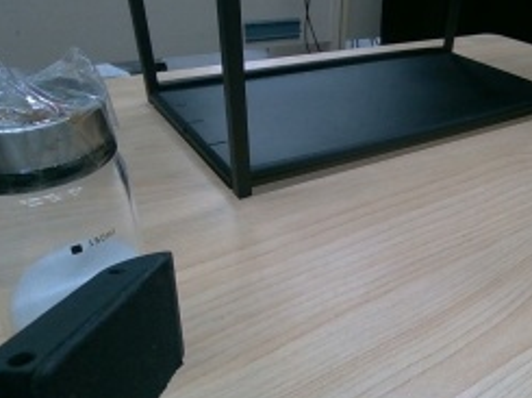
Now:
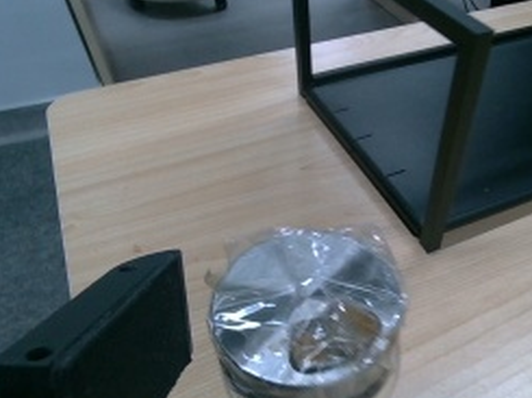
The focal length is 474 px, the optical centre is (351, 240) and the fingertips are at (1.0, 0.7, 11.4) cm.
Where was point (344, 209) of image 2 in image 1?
[167, 173]
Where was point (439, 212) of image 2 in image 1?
[240, 153]
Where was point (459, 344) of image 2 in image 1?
[253, 256]
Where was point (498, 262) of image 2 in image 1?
[303, 202]
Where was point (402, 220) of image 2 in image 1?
[221, 178]
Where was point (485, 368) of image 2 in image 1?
[273, 271]
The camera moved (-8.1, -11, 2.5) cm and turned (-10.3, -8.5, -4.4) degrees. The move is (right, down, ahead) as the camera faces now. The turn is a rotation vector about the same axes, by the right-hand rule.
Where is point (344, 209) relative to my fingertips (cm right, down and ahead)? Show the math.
In image 1: (167, 173)
Lens distortion: small
With the camera's turn undone = (167, 173) rotated by (10.3, 8.5, 4.4) degrees = (247, 76)
Disparity in y = 76 - 209 = -133 px
Pixels from centre = 76 - 240 = -164 px
Depth = (focal length × move down - pixels from centre × move ahead) / disparity = (474 × (-11) - (-164) × 2.5) / (-133) = (-5214 - (-410)) / (-133) = -4804 / (-133) = 36.1 cm
Right of the camera = (x - centre x) × depth / focal length = (344 - 351) × 36.1 / 474 = -0.5 cm
Down from the camera = (y - centre y) × depth / focal length = (209 - 240) × 36.1 / 474 = -2.4 cm
From the fingertips = (right, down, depth) - fingertips = (-0.5, -2.4, 36.1) - (1.0, 0.7, 11.4) = (-1.5, -3.1, 24.7) cm
Between the fingers? no
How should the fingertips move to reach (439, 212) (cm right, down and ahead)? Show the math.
In image 1: (240, 153)
Lens distortion: small
With the camera's turn undone = (240, 153) rotated by (10.3, 8.5, 4.4) degrees = (319, 58)
Disparity in y = 58 - 212 = -154 px
Pixels from centre = 58 - 240 = -182 px
Depth = (focal length × move down - pixels from centre × move ahead) / disparity = (474 × (-11) - (-182) × 2.5) / (-154) = (-5214 - (-455)) / (-154) = -4759 / (-154) = 30.9 cm
Right of the camera = (x - centre x) × depth / focal length = (439 - 351) × 30.9 / 474 = 5.7 cm
Down from the camera = (y - centre y) × depth / focal length = (212 - 240) × 30.9 / 474 = -1.8 cm
From the fingertips = (right, down, depth) - fingertips = (5.7, -1.8, 30.9) - (1.0, 0.7, 11.4) = (4.7, -2.5, 19.5) cm
Between the fingers? no
